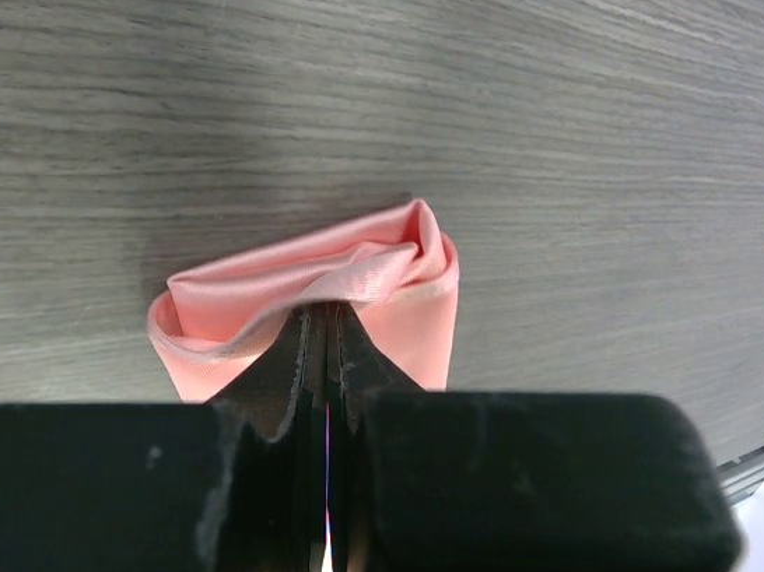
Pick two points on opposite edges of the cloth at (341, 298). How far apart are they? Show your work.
Real size ≈ 9.0 cm
Opposite edges: (150, 309), (457, 292)
Size in pixels = √((457 - 150)² + (309 - 292)²) = 307 px
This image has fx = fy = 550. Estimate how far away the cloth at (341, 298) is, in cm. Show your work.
Depth = focal length × real size / size in pixels = 550 × 9.0 / 307 = 16.1 cm
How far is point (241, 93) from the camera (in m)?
0.122
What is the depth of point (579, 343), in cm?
25.8
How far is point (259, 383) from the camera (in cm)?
8.8
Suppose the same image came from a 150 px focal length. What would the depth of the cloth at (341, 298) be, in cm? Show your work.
Depth = focal length × real size / size in pixels = 150 × 9.0 / 307 = 4.4 cm
